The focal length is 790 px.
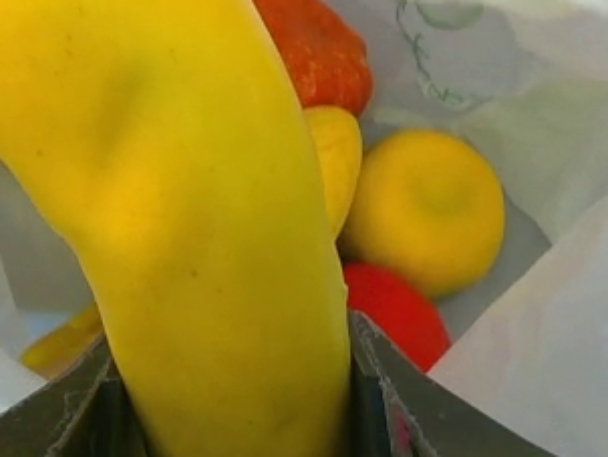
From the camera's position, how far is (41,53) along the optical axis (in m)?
0.078

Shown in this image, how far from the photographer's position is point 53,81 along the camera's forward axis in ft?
0.262

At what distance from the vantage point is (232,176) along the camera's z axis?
8.8 cm

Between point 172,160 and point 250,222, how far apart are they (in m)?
0.012

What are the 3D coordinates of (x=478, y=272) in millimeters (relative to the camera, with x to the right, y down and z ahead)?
(73, 19, 339)

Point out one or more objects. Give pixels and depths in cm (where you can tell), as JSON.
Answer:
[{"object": "plastic bag", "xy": [584, 302]}, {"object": "banana", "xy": [121, 141], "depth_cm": 8.4}]

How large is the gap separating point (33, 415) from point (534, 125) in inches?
14.56

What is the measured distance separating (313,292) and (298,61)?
249 mm

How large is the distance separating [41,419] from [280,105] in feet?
0.154

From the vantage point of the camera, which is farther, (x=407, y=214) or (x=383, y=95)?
(x=383, y=95)

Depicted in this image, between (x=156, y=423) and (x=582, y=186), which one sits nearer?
(x=156, y=423)

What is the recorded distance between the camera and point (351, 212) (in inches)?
12.63

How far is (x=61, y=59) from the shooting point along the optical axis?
0.258ft

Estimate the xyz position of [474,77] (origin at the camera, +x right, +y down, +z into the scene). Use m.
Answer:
(0.089, -0.080, 0.421)

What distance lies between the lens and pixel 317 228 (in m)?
0.101

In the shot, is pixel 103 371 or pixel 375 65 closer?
pixel 103 371

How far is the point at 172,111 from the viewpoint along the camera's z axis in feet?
0.274

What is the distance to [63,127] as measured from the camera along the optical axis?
0.083 meters
